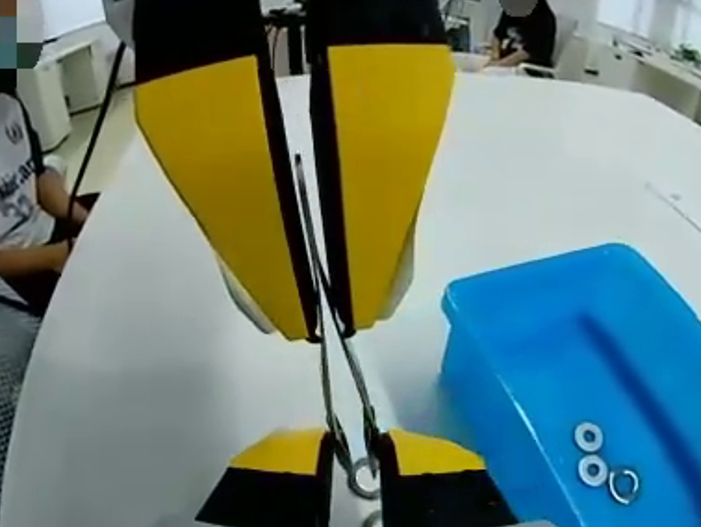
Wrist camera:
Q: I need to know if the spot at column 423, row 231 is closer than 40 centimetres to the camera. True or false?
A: true
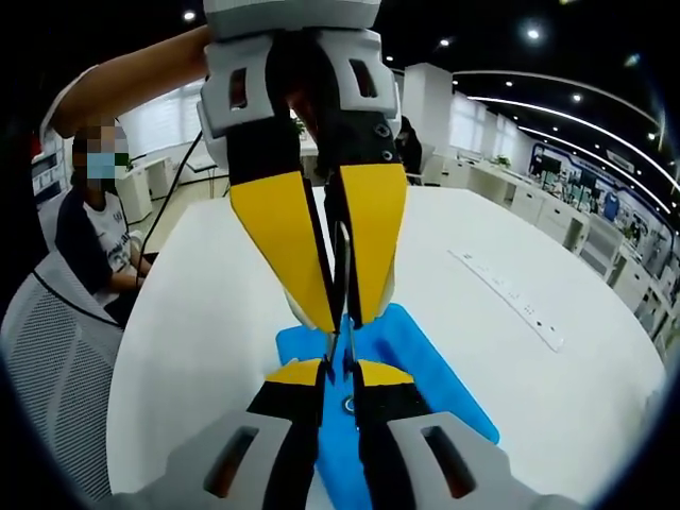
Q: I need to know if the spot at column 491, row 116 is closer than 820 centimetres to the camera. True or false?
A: true
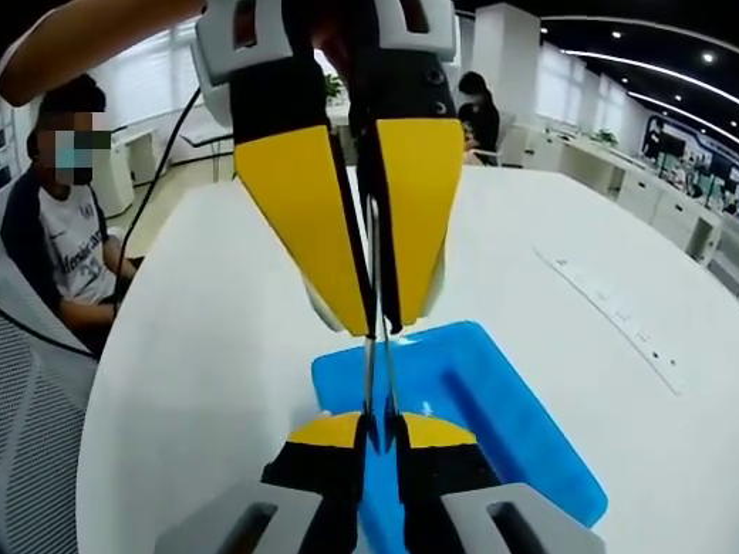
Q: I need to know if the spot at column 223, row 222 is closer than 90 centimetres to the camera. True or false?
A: true
